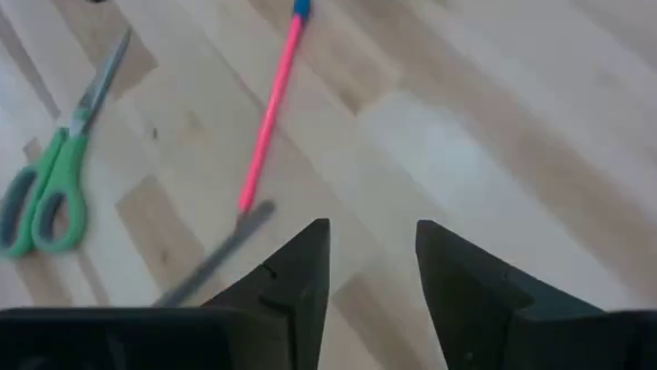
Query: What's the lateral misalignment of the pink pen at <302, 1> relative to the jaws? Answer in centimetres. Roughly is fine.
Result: left: 4 centimetres
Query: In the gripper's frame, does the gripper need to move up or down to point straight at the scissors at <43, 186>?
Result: down
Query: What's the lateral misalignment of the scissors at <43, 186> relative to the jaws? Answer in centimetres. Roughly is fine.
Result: left: 24 centimetres
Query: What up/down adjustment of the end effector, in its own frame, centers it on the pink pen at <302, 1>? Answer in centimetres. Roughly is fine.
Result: up: 8 centimetres
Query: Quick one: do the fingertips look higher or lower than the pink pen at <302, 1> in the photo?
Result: lower
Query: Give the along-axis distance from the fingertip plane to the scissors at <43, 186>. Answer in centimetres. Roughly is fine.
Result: approx. 16 centimetres
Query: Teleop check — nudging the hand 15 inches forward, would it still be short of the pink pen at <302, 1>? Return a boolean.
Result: false
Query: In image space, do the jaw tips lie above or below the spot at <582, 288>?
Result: above
